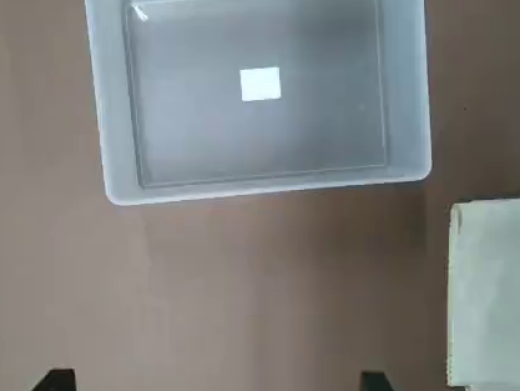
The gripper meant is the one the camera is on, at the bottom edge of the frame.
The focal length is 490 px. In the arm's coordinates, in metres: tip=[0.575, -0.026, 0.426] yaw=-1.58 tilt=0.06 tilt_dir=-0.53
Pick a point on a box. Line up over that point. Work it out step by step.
Box: pixel (110, 171)
Going straight down, the gripper lands at: (236, 235)
Gap right in the picture ≈ -0.124 m
Gap up in the picture ≈ 0.075 m
Picture right, in the arm's axes = (cos(yaw), sin(yaw)) = (cos(-1.58), sin(-1.58)) = (-0.009, -1.000)
Picture up, in the arm's axes = (-sin(yaw), cos(yaw)) = (1.000, -0.009)
Move = gap right × picture right + gap up × picture up = -0.124 × (-0.009, -1.000) + 0.075 × (1.000, -0.009) = (0.076, 0.123) m
Target = tip + move = (0.575, -0.026) + (0.076, 0.123) = (0.651, 0.097) m
Distance to move = √(0.076² + 0.123²) = 0.145 m
Already lined up (within 0.02 m)? 0.145 ≥ 0.02, so no
